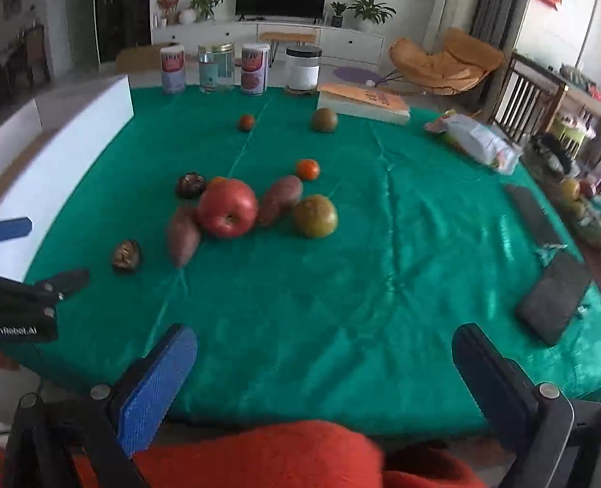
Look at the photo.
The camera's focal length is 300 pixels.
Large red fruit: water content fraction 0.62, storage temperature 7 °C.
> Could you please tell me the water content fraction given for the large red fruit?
The water content fraction given for the large red fruit is 0.62.
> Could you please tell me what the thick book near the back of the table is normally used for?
Reading
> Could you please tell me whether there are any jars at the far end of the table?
Yes, there are.
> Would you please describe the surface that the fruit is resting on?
The fruit is resting on a table covered with a green cloth.
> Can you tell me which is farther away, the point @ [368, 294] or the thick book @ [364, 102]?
thick book
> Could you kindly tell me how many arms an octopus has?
Eight arms
